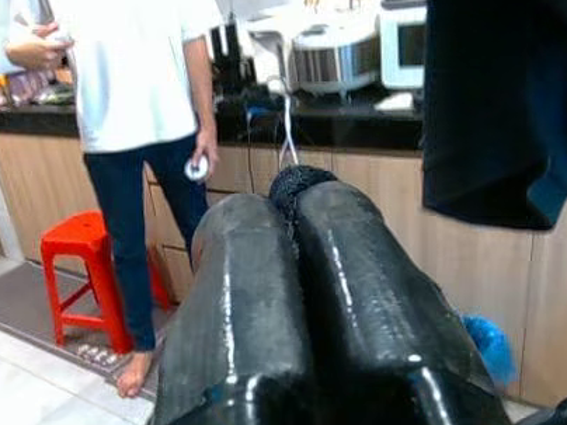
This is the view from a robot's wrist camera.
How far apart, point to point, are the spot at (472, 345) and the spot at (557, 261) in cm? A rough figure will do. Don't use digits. one hundred six centimetres
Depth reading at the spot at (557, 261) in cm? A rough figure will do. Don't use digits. one hundred two centimetres
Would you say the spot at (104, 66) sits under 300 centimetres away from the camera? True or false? true
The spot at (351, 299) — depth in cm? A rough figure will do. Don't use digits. seven centimetres
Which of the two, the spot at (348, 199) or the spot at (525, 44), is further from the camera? the spot at (525, 44)
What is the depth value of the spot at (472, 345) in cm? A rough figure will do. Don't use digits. seven centimetres
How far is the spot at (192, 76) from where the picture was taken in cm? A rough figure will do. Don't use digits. one hundred forty-eight centimetres
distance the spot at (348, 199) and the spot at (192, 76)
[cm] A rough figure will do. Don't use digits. one hundred forty-six centimetres
